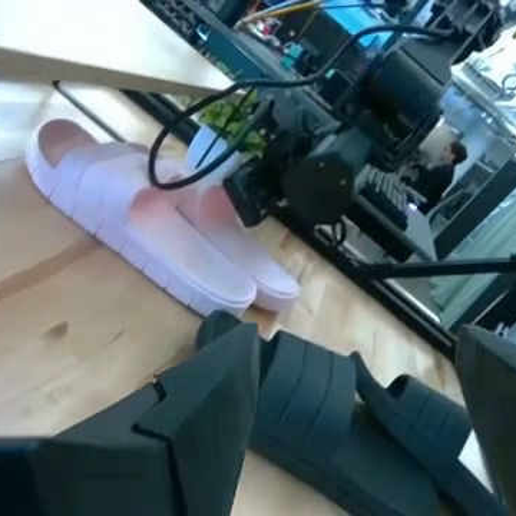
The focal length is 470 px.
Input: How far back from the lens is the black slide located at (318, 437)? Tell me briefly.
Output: Roughly 32.5cm.
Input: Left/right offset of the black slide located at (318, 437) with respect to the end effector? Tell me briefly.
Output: Approximately 1.0cm left.
